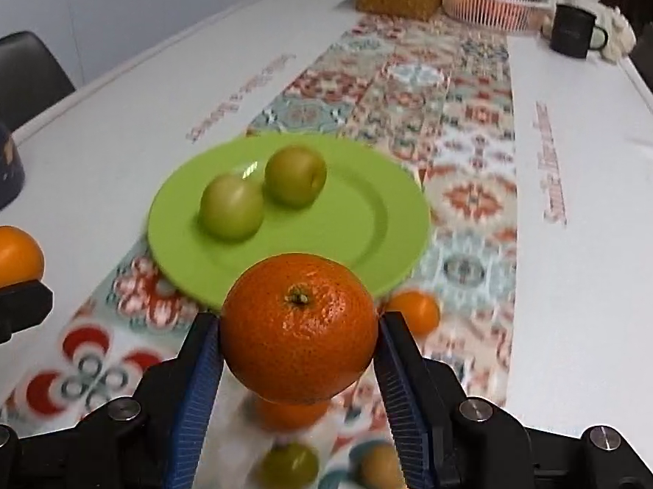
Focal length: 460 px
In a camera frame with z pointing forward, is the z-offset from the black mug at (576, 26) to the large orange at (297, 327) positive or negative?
negative

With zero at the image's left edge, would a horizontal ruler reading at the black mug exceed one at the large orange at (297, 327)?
yes

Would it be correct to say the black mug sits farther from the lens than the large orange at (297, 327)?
yes

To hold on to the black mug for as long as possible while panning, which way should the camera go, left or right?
right

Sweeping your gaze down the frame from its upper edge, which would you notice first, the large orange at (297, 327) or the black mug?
the black mug

